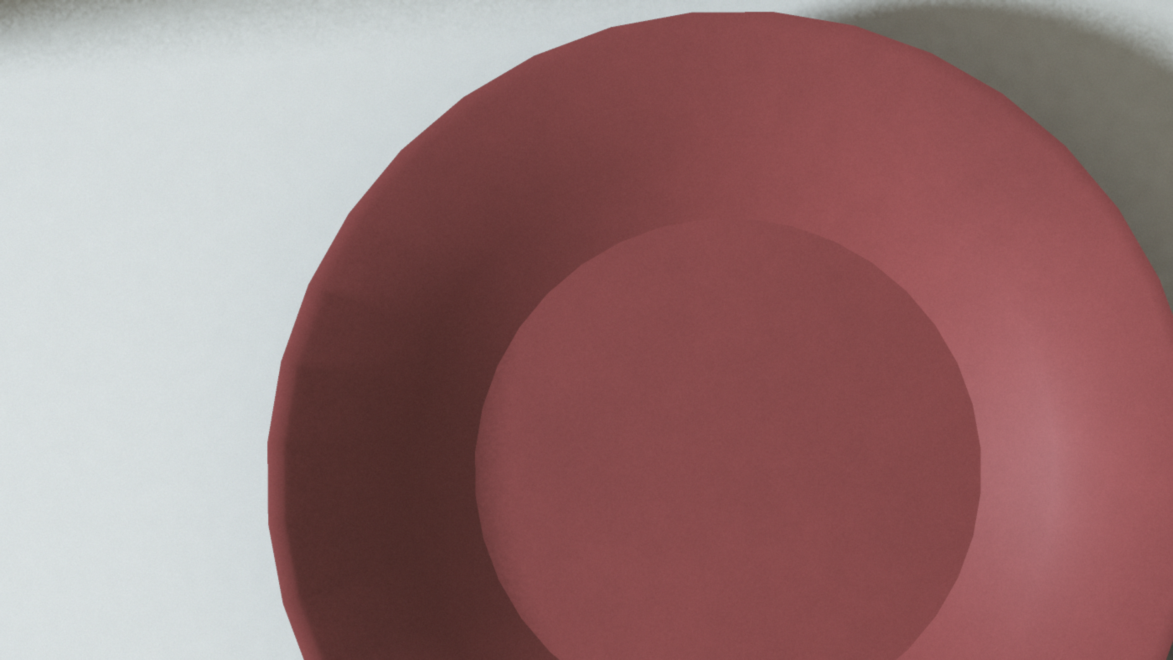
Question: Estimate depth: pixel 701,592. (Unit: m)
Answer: About 0.415 m from the camera.

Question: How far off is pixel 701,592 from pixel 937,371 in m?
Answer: My estimate is 0.066 m.

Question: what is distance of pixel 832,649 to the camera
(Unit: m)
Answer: Pixel 832,649 sits about 0.415 m away.

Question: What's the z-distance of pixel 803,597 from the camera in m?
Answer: About 0.415 m from the camera.

